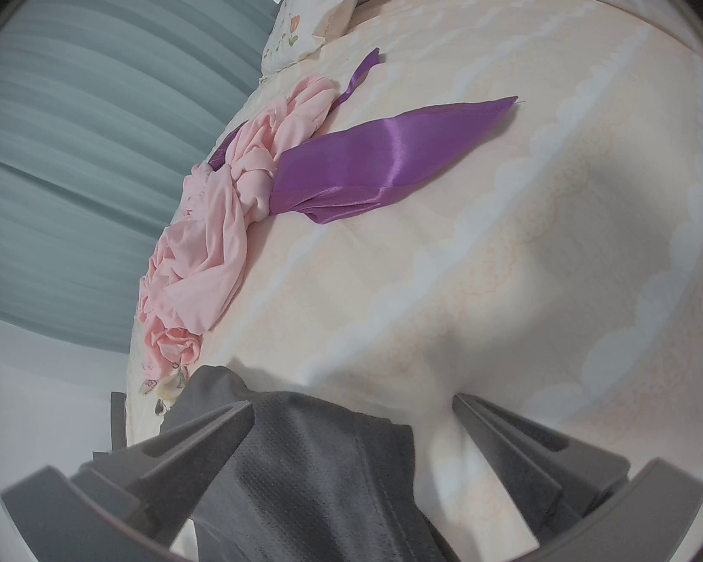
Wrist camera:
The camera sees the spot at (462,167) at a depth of 97 mm.
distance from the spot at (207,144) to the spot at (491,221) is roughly 1559 mm
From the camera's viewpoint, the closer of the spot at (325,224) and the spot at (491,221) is the spot at (491,221).
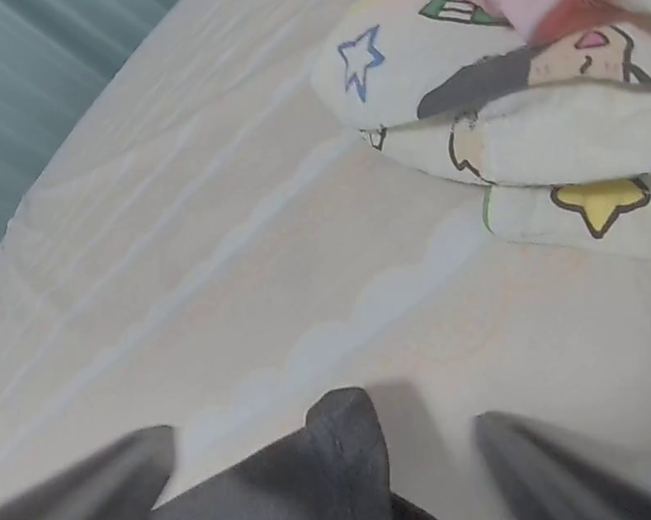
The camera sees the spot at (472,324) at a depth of 102 mm.
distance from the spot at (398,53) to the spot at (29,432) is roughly 345 mm
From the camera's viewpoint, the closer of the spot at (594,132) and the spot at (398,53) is the spot at (594,132).
